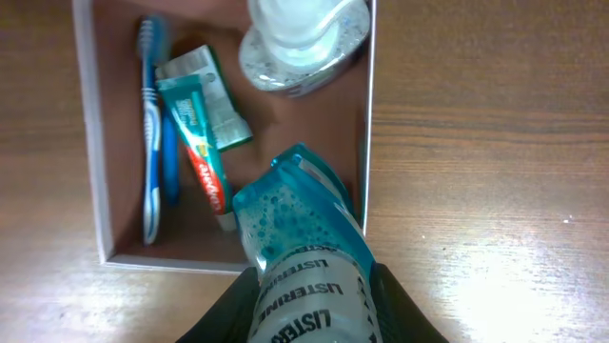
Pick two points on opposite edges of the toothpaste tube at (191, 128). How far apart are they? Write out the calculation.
Actual size ≈ 12.1 cm
Opposite edges: (177, 78), (216, 213)
Size in the image = √((216 − 177)² + (213 − 78)²) = 141 px
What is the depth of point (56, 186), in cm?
32.1
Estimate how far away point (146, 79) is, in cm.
24.5
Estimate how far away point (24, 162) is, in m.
0.32
